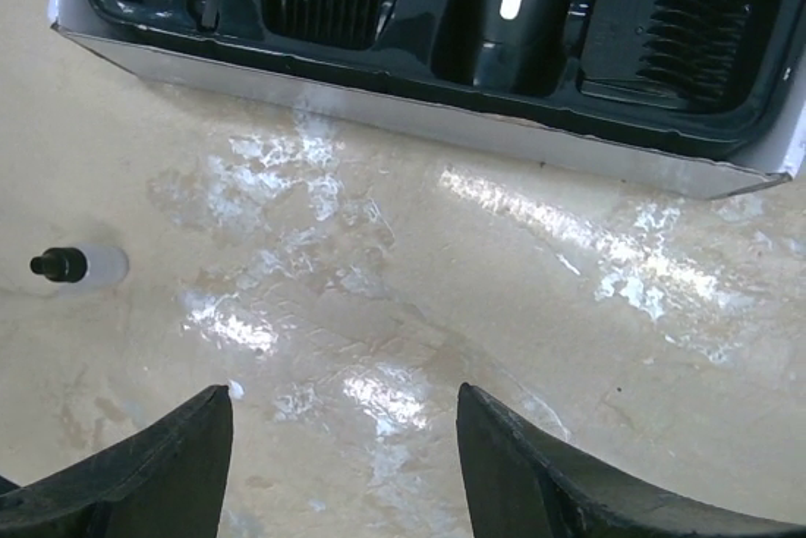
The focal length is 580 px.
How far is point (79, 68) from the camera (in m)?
0.288
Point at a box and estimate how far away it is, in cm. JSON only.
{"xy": [768, 161], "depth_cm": 18.3}
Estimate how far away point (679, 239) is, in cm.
24.3
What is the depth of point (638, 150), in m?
0.191
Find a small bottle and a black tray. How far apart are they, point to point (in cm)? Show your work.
Small bottle: at (81, 264), depth: about 26.1 cm
Black tray: at (680, 71), depth: about 19.7 cm
Gap in the image plane: about 24.4 cm
Depth gap = 26.1 - 19.7 = 6.4 cm
Distance = sqrt(gap in the image plane^2 + depth gap^2) = sqrt(24.4^2 + 6.4^2) = 25.2 cm
